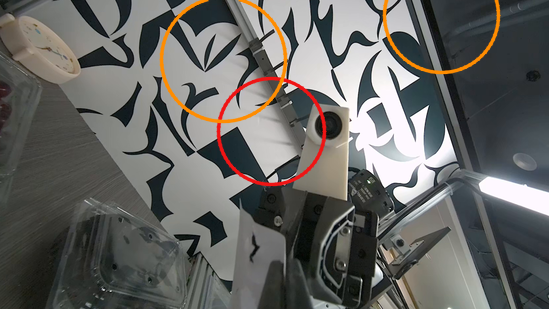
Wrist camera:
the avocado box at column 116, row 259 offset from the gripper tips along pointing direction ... 14.0 centimeters
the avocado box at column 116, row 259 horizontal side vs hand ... left
